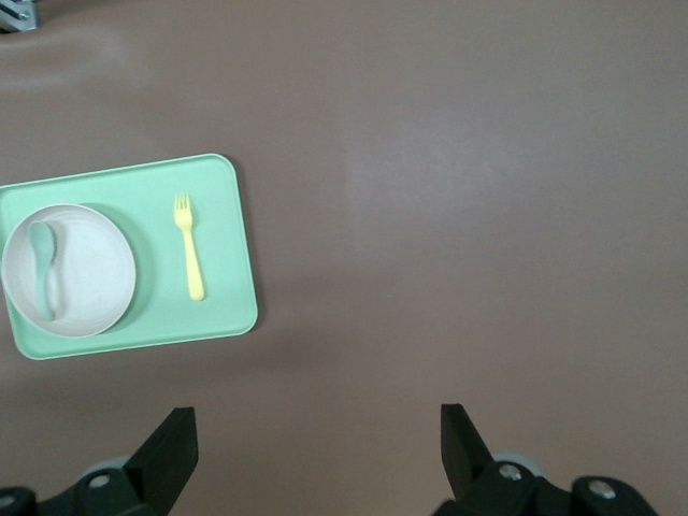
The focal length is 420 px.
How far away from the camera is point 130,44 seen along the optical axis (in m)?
0.58

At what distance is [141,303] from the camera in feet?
2.04

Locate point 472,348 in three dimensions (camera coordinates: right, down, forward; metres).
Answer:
(0.184, 0.130, 0.608)

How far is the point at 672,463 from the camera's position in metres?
0.61

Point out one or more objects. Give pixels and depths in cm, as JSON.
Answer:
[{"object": "plate", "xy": [91, 273], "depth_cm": 62.0}, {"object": "fork", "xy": [189, 248], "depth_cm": 60.9}]

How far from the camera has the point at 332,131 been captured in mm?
585

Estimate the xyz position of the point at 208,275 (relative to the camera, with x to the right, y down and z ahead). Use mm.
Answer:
(-205, 24, 613)

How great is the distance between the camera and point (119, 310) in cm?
61.9

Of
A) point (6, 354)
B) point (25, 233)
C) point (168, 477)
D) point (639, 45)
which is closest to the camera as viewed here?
point (168, 477)

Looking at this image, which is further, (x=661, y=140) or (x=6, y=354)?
(x=6, y=354)

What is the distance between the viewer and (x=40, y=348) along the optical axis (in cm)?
63.6

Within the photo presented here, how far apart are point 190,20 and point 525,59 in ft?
1.53

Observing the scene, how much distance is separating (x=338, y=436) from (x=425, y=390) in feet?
0.49

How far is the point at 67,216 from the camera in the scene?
2.008 ft

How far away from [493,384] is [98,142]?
2.233 feet

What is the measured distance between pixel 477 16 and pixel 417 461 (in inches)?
25.39

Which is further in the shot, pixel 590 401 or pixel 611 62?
pixel 590 401

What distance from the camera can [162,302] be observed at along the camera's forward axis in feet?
2.04
